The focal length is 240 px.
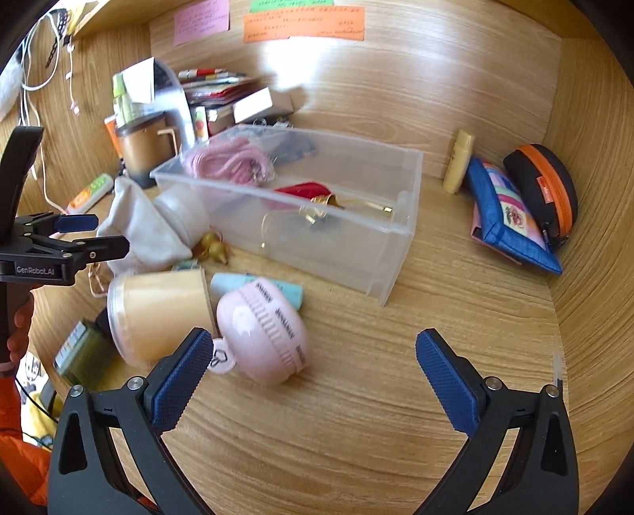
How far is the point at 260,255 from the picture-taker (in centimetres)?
22.9

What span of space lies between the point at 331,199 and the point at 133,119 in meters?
0.40

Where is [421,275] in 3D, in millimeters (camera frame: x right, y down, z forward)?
(103, 11, 216)

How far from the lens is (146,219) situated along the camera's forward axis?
0.18 metres

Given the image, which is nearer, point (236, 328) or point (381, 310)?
point (236, 328)

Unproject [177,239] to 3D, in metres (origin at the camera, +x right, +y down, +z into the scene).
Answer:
(-0.119, -0.022, 0.191)

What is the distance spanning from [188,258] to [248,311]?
121mm

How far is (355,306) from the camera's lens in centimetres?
19.3

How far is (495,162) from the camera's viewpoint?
11.59 inches

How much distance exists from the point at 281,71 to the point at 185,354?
0.43 meters

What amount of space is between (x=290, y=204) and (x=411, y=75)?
0.30 metres

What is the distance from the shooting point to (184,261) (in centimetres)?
20.1

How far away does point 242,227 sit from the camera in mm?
208

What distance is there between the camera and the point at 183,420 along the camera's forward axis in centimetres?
12.3

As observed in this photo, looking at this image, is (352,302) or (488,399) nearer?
(488,399)

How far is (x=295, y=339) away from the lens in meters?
0.12

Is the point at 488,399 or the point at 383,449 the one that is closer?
the point at 488,399

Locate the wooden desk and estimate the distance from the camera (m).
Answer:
(356, 396), 0.143 m
